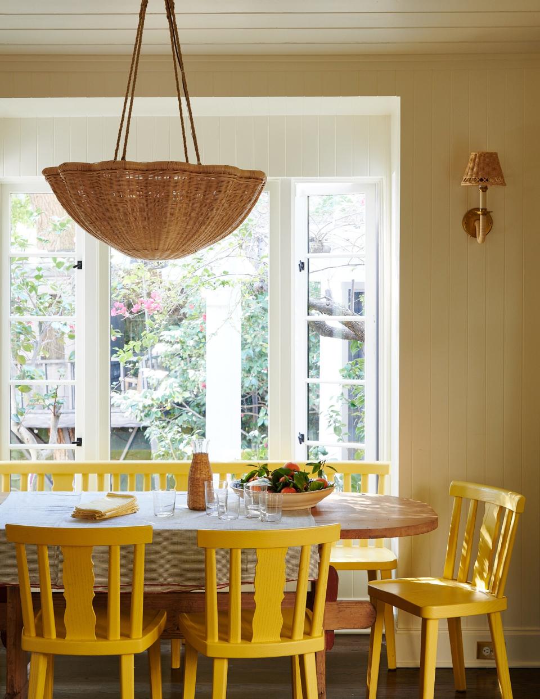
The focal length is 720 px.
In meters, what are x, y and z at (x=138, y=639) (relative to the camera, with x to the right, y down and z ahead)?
(-0.39, 0.85, 2.10)

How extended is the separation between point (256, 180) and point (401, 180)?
1.22 meters

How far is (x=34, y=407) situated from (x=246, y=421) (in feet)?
3.54

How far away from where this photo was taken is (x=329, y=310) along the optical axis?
143 inches

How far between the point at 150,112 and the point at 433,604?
2.55m

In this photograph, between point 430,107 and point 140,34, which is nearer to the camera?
point 140,34

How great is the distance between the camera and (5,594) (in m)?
2.65

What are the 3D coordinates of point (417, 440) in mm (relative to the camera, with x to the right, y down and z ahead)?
(649, 400, 3148)

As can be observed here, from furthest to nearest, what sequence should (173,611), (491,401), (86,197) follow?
(491,401), (173,611), (86,197)

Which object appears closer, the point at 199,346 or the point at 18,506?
the point at 18,506

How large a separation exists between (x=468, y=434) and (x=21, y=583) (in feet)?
6.36

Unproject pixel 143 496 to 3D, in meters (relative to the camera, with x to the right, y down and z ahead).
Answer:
(-0.51, 0.59, 2.89)

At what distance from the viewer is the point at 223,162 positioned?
3.56 m

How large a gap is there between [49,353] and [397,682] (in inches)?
87.9

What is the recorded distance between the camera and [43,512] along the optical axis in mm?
2568

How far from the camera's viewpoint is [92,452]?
362 centimetres

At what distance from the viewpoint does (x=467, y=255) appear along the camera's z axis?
314 cm

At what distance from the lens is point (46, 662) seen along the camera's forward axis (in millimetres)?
2143

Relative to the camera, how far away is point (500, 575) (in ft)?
8.65

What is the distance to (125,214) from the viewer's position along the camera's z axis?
2.03 m

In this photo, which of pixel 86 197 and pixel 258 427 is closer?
pixel 86 197

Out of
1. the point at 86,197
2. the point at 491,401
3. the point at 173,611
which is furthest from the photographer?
the point at 491,401

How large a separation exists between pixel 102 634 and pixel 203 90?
7.44 ft
